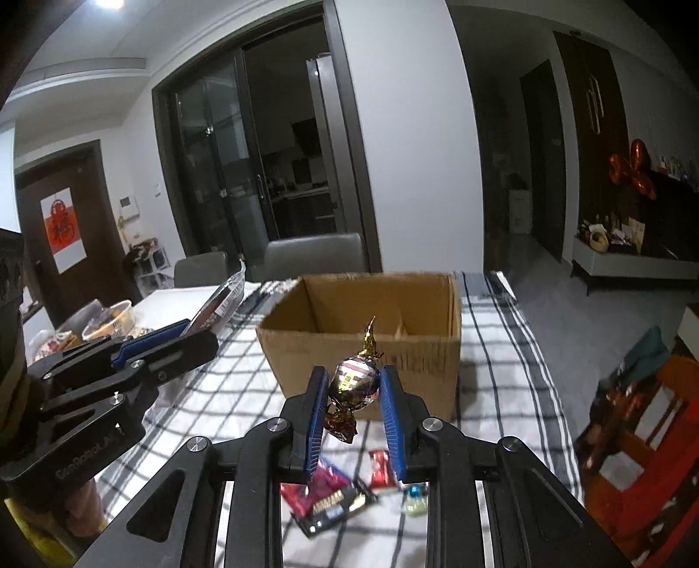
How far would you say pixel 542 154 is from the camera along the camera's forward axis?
6.920ft

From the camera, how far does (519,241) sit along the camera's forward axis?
2756mm

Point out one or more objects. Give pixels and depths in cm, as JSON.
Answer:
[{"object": "round foil-wrapped candy", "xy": [356, 378], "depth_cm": 11.5}]

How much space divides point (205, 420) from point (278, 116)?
3961 mm

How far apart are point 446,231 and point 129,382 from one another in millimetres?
1473

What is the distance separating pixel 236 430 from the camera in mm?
350

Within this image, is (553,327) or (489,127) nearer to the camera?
(553,327)

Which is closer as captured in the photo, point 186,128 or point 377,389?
point 377,389

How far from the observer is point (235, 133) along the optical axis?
4.653 ft

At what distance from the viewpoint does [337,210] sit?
1.717 meters

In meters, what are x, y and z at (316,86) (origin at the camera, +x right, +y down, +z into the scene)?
(-0.235, -1.357, 1.295)

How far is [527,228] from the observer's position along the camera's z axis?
2.890 m

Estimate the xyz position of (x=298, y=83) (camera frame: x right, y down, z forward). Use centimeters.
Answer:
(-74.2, -293.4, 270.1)

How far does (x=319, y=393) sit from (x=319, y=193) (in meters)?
3.564

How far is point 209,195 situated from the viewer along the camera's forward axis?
171.3cm

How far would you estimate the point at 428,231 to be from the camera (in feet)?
4.559

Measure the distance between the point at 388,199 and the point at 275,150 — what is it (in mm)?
2890

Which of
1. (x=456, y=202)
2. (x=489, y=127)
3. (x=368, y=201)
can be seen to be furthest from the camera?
(x=489, y=127)
